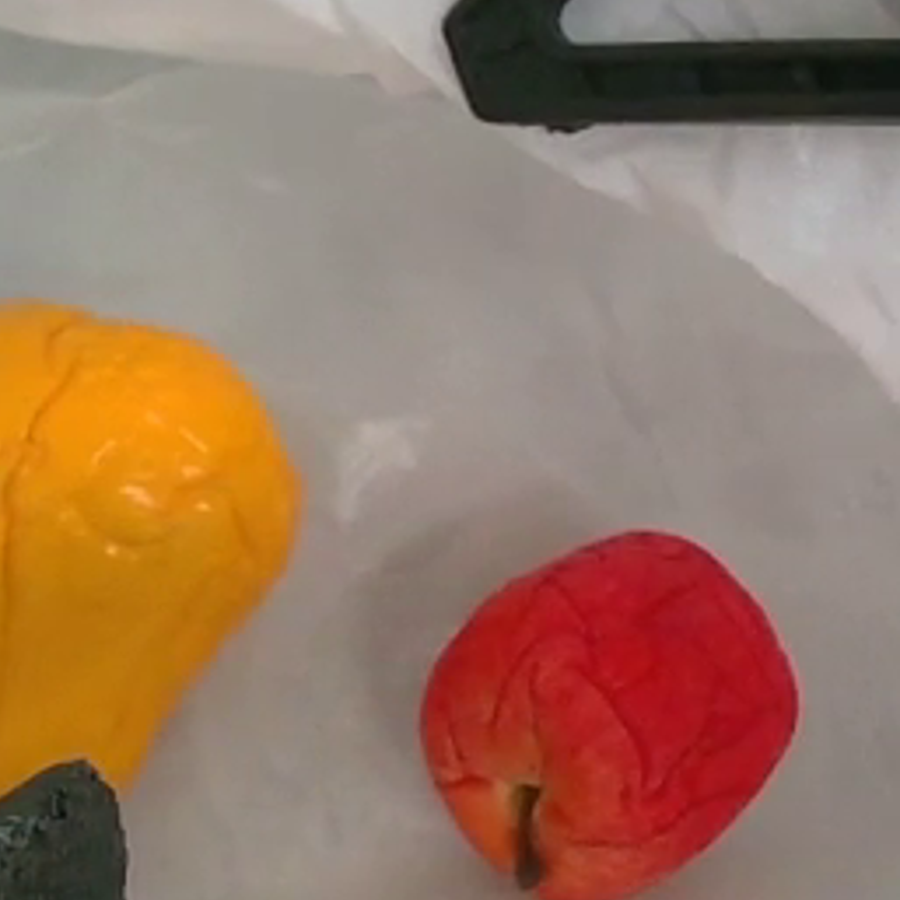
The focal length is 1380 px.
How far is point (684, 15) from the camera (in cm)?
17.2
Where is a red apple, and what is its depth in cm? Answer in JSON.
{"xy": [607, 712], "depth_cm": 22.1}
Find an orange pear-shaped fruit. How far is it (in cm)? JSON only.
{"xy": [75, 530], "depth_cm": 20.4}
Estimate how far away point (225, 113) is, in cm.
32.9
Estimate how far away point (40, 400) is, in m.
0.21
